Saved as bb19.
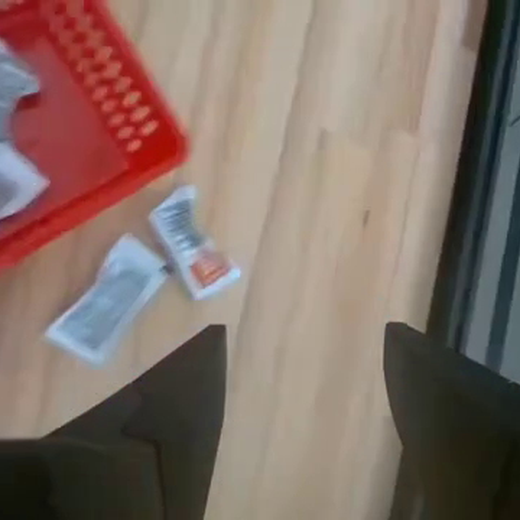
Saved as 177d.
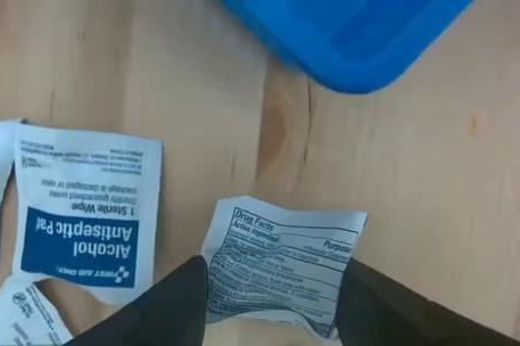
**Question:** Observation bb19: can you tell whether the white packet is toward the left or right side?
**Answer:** Left

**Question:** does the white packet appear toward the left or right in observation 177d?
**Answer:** Left

